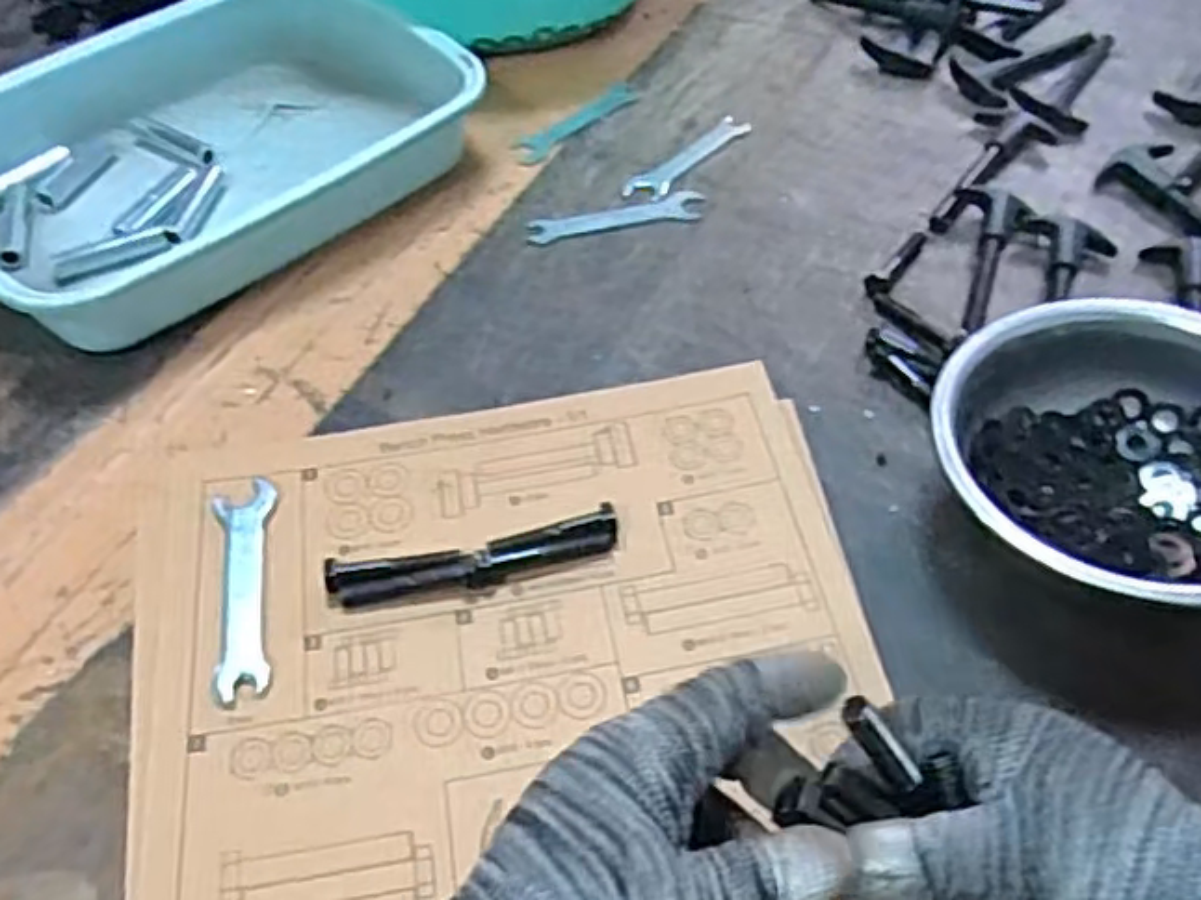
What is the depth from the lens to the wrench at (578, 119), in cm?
72.4
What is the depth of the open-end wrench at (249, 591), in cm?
47.0
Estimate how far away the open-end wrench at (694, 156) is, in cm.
69.3
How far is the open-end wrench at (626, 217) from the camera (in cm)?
65.3
